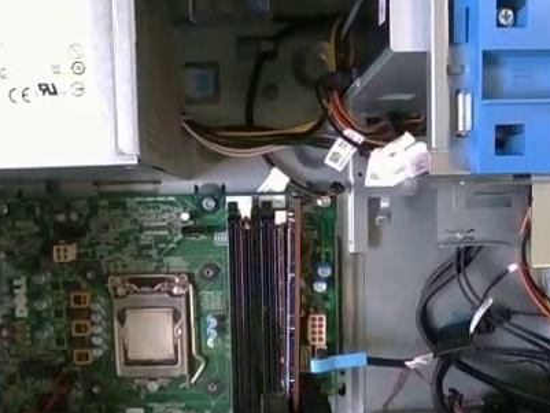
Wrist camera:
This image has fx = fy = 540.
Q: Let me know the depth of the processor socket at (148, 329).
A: 336 mm
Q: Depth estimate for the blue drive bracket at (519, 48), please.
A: 192 mm
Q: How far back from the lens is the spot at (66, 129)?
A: 197 mm
